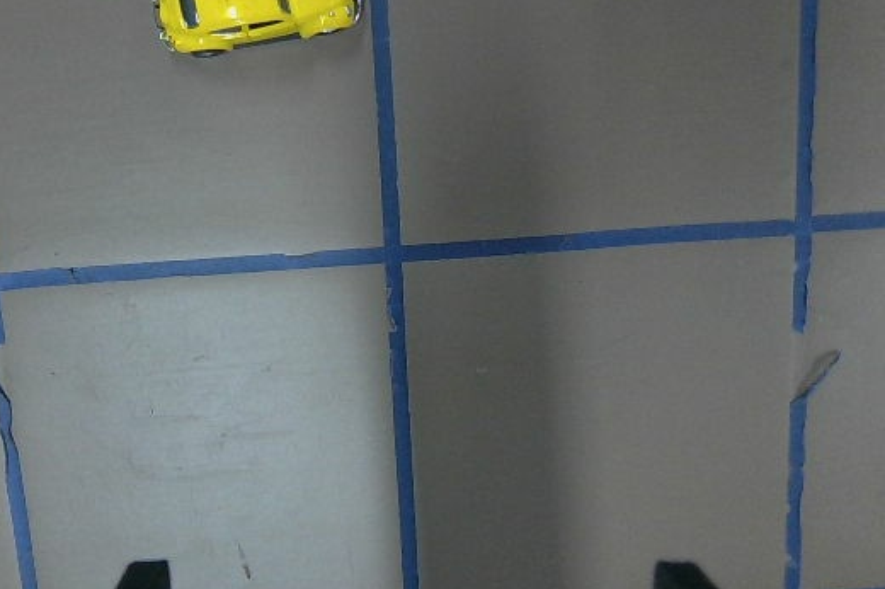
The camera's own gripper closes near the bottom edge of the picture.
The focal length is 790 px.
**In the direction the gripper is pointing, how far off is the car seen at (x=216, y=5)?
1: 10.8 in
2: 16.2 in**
1

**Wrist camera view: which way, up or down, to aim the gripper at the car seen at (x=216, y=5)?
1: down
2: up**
2

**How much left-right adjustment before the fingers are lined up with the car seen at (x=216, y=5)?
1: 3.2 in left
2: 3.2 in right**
1

